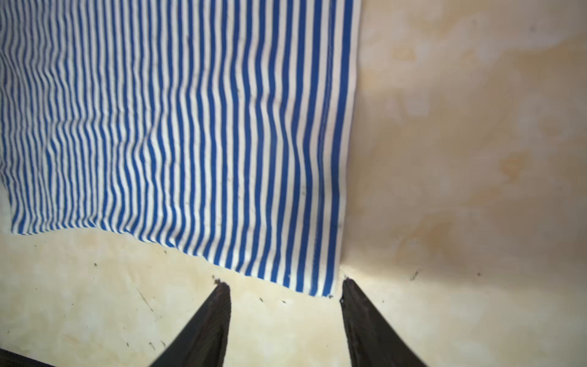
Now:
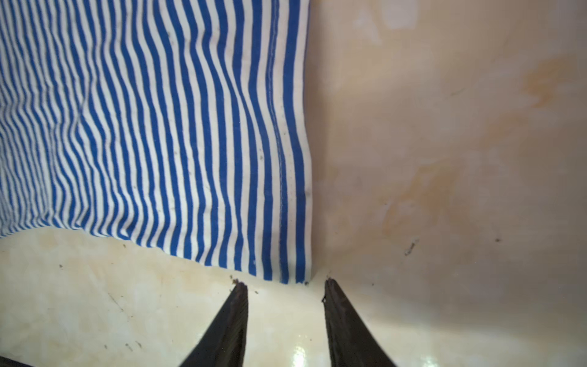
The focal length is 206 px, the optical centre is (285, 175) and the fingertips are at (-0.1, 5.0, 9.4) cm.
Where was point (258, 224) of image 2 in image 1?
[296, 245]
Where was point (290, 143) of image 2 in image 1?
[331, 187]
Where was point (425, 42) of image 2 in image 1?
[434, 127]
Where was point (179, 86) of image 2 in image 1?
[241, 129]
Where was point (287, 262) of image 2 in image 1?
[318, 278]
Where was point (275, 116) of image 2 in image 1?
[322, 166]
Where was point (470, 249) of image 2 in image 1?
[459, 279]
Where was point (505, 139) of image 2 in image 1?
[487, 203]
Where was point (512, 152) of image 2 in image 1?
[491, 212]
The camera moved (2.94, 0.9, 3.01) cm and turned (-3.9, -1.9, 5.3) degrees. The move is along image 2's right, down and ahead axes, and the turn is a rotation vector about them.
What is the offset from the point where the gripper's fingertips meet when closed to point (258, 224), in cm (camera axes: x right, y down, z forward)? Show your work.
In image 1: (296, 245)
Lens distortion: small
Without the rotation = (296, 245) rotated by (3.9, 1.9, -5.3) degrees = (308, 228)
Shift in x = 308 − 258 = 50 px
Pixels from centre = 308 − 285 = 23 px
Depth = (focal length × move right − pixels from centre × move ahead) / shift = (206 × 2.94 − 23 × 3.01) / 50 = (605.64 − 69.23) / 50 = 536.41 / 50 = 10.7 cm
Right of the camera = (x − centre x) × depth / focal length = (258 − 285) × 10.7 / 206 = -1.4 cm
Down from the camera = (y − centre y) × depth / focal length = (224 − 175) × 10.7 / 206 = 2.5 cm
Offset = (right, down, depth) − fingertips = (-1.4, 2.5, 10.7) − (-0.1, 5.0, 9.4) = (-1.3, -2.5, 1.3) cm
Would closing now pinch that exact spot? no
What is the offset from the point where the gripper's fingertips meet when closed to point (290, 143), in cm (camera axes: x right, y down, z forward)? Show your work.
In image 1: (331, 187)
Lens distortion: small
Without the rotation = (331, 187) rotated by (3.9, 1.9, -5.3) degrees = (338, 168)
Shift in x = 338 − 290 = 48 px
Pixels from centre = 338 − 285 = 53 px
Depth = (focal length × move right − pixels from centre × move ahead) / shift = (206 × 2.94 − 53 × 3.01) / 48 = (605.64 − 159.53) / 48 = 446.11 / 48 = 9.3 cm
Right of the camera = (x − centre x) × depth / focal length = (290 − 285) × 9.3 / 206 = 0.2 cm
Down from the camera = (y − centre y) × depth / focal length = (143 − 175) × 9.3 / 206 = -1.4 cm
Offset = (right, down, depth) − fingertips = (0.2, -1.4, 9.3) − (-0.1, 5.0, 9.4) = (0.3, -6.4, -0.1) cm
Would closing now pinch that exact spot? no
